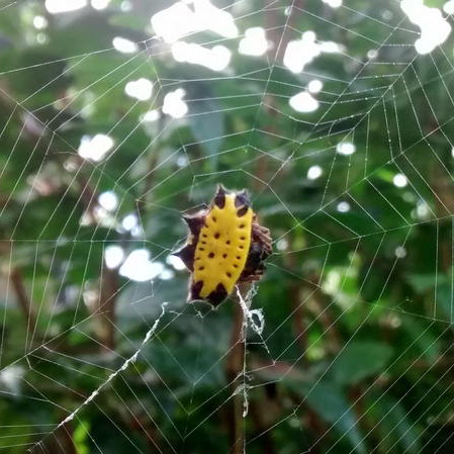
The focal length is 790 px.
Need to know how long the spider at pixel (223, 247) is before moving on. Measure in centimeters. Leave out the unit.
1.1
